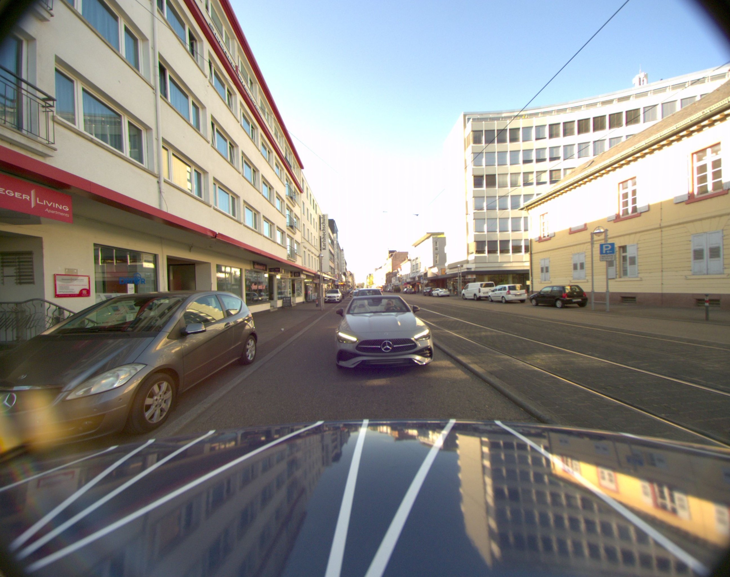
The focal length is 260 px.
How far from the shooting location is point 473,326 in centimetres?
991

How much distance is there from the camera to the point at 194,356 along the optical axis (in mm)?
3602

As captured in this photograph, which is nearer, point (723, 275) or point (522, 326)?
point (522, 326)

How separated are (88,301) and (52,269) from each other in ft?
3.24

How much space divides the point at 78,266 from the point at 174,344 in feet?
16.6

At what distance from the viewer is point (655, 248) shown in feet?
47.0

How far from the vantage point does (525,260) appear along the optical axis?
1455 inches

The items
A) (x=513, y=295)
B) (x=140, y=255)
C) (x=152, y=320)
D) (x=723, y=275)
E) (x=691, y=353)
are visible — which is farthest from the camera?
(x=513, y=295)

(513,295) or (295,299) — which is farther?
(295,299)

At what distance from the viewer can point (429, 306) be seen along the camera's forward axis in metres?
19.8

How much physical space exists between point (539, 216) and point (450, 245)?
76.5 ft

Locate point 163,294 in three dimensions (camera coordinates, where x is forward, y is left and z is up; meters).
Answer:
(8.42, 6.67, -0.11)

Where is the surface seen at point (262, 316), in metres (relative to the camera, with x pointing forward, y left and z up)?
(15.92, 6.43, -1.58)

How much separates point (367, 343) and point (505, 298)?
21.0m

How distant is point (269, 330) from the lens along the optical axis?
432 inches

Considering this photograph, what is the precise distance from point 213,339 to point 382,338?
8.87 feet

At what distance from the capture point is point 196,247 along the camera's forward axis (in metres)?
9.71

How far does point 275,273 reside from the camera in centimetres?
1830

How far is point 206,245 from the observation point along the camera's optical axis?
9.23 m

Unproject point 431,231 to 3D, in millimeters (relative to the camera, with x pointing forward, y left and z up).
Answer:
(61825, -15715, 14331)

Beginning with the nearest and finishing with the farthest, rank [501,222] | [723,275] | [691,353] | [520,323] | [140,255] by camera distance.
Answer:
[691,353]
[140,255]
[520,323]
[723,275]
[501,222]

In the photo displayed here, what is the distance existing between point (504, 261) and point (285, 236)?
3070cm
